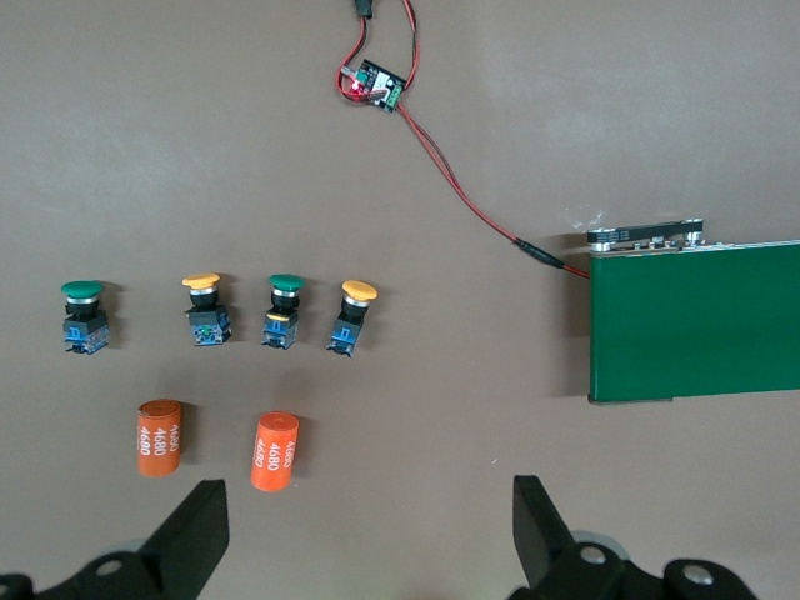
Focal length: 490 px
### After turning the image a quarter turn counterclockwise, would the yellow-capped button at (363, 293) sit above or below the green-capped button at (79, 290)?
above

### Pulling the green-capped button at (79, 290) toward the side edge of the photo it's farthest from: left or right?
right

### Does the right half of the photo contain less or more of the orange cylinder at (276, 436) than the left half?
less

